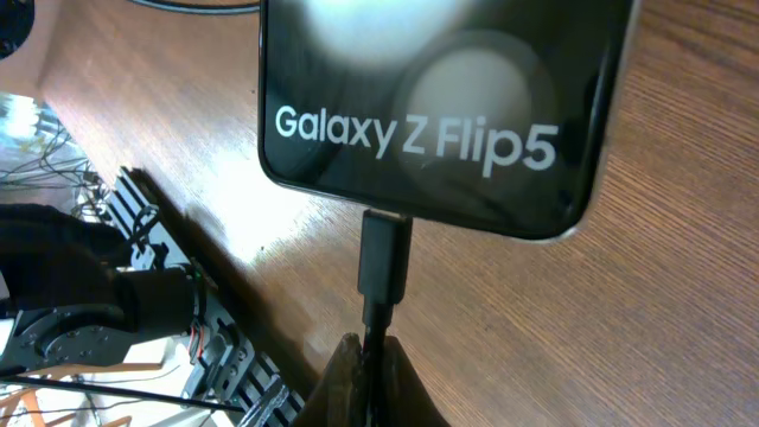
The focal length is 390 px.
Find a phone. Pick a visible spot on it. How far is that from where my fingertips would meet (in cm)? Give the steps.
Where the fingertips would meet: pixel (375, 353), depth ≈ 9.5 cm
Phone: pixel (435, 101), depth ≈ 6.4 cm
Ahead = object depth - fingertip depth = 6.4 - 9.5 = -3.1 cm
Right of the fingertips ≈ 1.0 cm
Down from the fingertips ≈ -5.3 cm
Total distance = sqrt(ahead^2 + right^2 + down^2) = sqrt((-3.1)^2 + 1.0^2 + (-5.3)^2) = 6.2 cm
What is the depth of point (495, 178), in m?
0.061
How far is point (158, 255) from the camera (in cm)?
38.6
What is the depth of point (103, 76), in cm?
53.4
